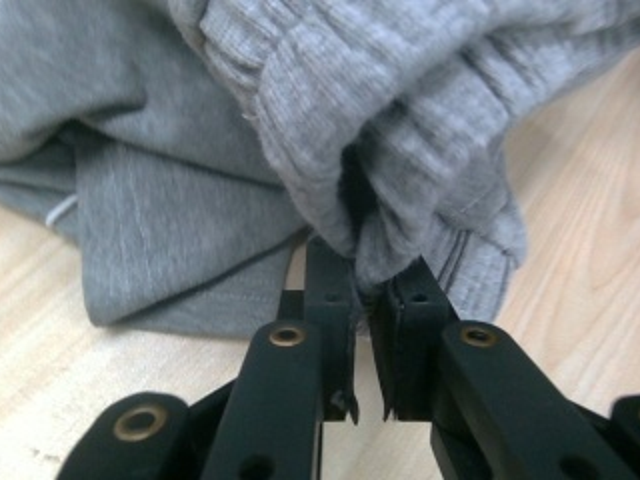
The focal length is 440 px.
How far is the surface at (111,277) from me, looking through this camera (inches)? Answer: The depth is 4.5 in.
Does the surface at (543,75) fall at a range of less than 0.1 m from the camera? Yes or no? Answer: Yes
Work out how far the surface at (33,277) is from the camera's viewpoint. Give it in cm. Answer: 13.6 cm from the camera.
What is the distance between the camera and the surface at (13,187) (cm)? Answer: It's about 13.4 cm away.
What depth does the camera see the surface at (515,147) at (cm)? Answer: 19.7 cm, roughly.
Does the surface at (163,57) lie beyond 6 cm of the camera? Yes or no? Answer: Yes
